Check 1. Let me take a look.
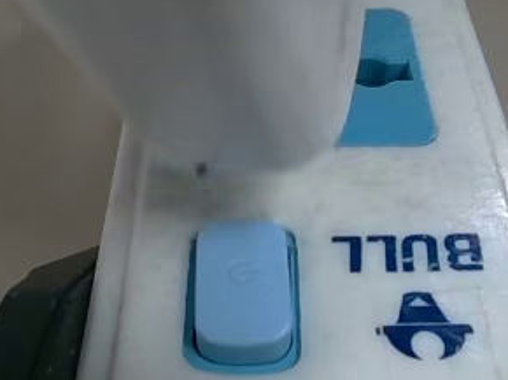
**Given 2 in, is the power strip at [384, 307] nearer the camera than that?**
no

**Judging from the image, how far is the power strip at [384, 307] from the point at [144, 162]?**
1.5 in

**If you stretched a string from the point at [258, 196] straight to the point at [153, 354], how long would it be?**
1.0 in

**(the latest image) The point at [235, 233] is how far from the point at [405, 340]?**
0.9 in

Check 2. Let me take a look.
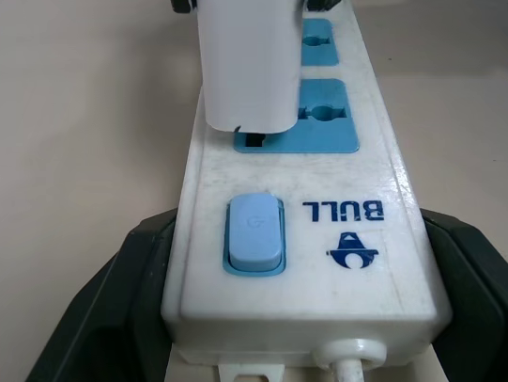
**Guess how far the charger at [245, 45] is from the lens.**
2.9 in

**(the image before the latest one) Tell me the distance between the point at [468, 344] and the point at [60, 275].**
1.9 in

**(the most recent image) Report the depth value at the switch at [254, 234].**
3.0 in

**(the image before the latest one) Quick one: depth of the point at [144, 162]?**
3.7 in

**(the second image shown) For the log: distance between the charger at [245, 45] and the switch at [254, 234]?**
1.5 in

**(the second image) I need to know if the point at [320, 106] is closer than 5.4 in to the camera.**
yes

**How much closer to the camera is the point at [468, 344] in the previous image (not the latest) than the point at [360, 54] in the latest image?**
2.1 in

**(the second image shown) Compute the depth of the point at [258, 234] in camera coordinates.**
3.0 in

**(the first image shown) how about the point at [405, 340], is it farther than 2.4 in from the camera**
yes

